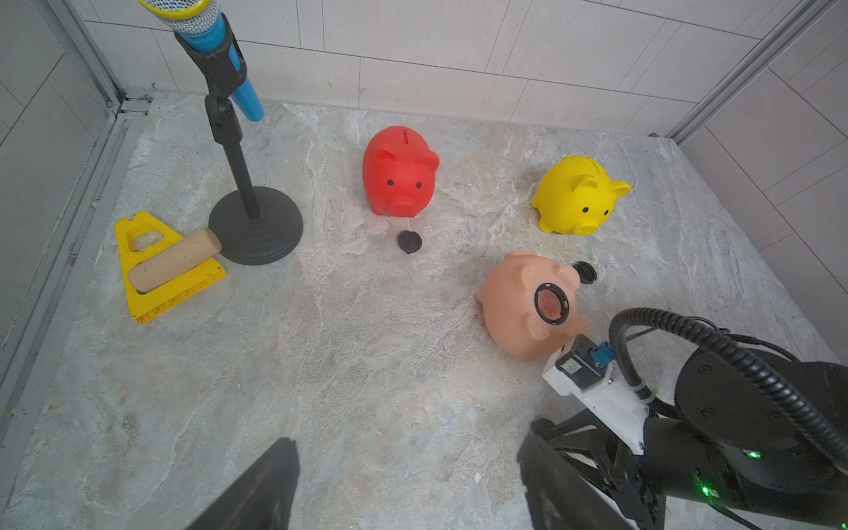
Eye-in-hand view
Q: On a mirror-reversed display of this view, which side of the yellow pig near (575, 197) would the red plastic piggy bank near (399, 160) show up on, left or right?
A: right
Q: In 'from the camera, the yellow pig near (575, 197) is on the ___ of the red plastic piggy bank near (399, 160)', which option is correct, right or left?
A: right
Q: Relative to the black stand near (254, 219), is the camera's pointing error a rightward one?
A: yes
